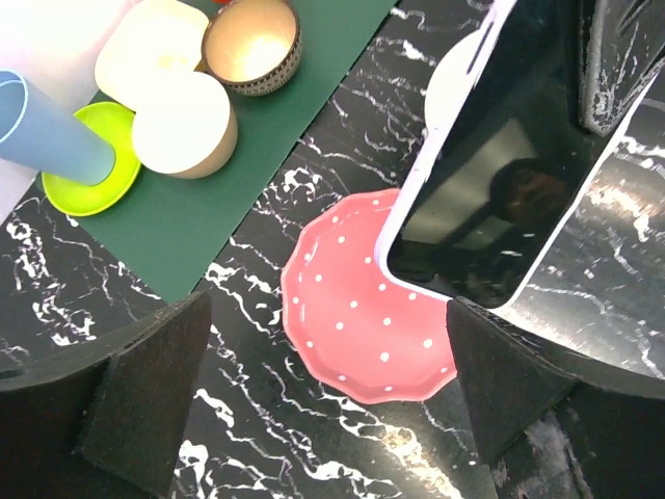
Tool tip moves 0.08 m along its heading. Still short of the phone seen at <497, 179> afterwards?
no
What's the range from the camera to the pink dotted plate seen at <370, 337>?
Roughly 0.378 m.
Where is the phone seen at <497, 179> left-right relative to the gripper fingers, and how far?
0.069 m right.
Lateral shift needed to align the end effector with the pink dotted plate seen at <370, 337>?
Should be 0.035 m right.
